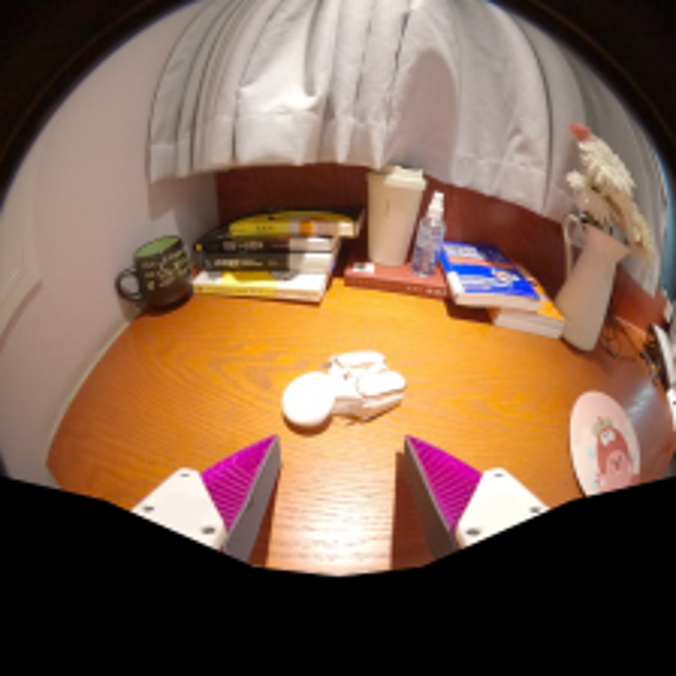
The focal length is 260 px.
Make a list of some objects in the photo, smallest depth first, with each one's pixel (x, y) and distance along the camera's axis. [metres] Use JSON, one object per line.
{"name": "white plastic device", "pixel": [499, 502], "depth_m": 0.070}
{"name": "white plastic device", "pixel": [182, 502], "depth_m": 0.072}
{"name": "white plastic device", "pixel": [351, 384], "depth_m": 0.220}
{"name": "black mug", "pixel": [161, 267], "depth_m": 0.294}
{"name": "book", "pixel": [547, 318], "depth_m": 0.317}
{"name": "white tumbler", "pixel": [396, 191], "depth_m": 0.328}
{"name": "clear spray bottle", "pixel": [433, 227], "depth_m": 0.343}
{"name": "book", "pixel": [264, 285], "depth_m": 0.356}
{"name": "book", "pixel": [475, 273], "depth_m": 0.365}
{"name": "book", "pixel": [342, 221], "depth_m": 0.365}
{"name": "book", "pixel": [297, 261], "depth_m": 0.366}
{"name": "book", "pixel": [218, 239], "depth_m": 0.379}
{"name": "book", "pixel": [360, 270], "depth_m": 0.403}

